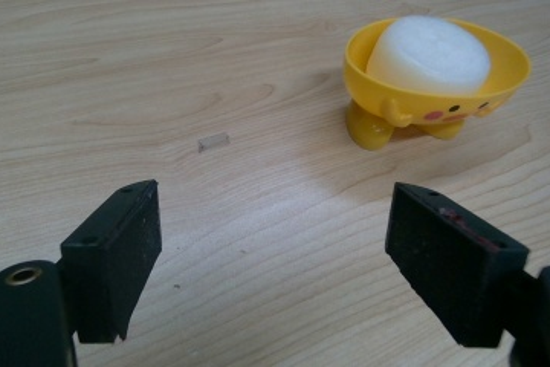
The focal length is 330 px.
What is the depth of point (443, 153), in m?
0.235
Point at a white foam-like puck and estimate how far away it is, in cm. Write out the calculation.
Pixel: (430, 52)
Opposite edges: (376, 42), (489, 70)
Apparent size = √((489 - 376)² + (70 - 42)²) = 116 px
True size ≈ 6.5 cm
Distance = focal length · true size / apparent size = 330 · 6.5 / 116 = 18.5 cm
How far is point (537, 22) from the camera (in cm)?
35.6
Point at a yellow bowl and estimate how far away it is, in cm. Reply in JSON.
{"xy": [373, 97], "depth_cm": 19.0}
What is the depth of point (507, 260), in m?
0.064
